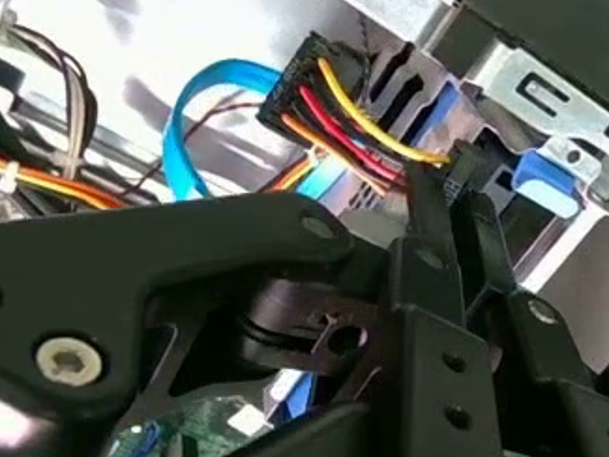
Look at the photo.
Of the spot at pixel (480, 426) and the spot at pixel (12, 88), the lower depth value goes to the spot at pixel (480, 426).
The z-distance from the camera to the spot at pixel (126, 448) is 15.7 inches.
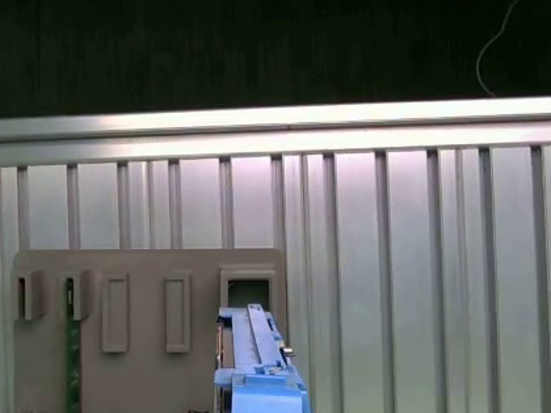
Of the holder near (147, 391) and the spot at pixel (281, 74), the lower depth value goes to the holder near (147, 391).
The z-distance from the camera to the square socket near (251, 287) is 14.8 inches.
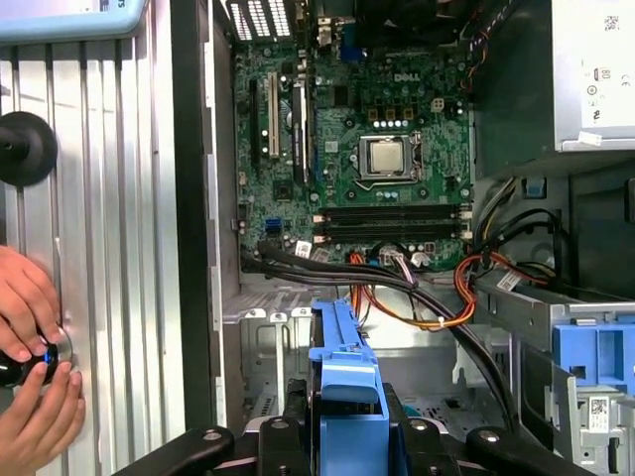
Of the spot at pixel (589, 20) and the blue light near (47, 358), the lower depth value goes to the spot at pixel (589, 20).
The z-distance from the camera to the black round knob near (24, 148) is 16.7 inches.
